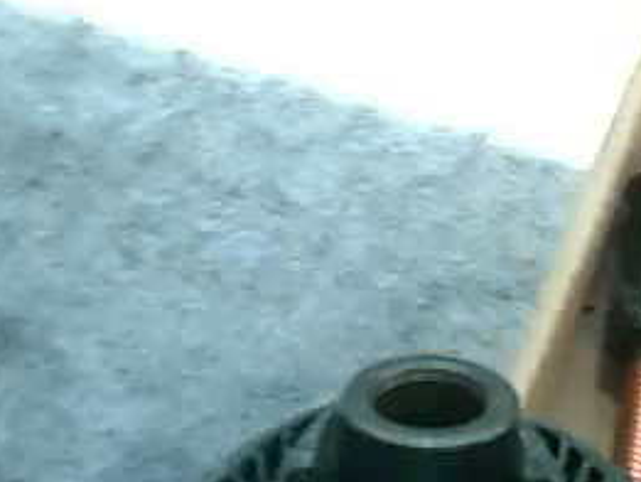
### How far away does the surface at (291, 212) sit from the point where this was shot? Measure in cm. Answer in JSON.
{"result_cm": 23.7}

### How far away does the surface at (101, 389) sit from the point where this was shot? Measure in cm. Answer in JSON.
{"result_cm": 21.7}

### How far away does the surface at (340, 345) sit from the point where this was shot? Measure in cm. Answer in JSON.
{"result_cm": 22.1}

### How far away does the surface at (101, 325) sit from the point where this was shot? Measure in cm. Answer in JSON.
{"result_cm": 22.4}

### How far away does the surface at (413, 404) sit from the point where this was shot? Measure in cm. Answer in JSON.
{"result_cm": 12.6}

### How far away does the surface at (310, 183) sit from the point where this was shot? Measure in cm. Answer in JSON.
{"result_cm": 24.2}

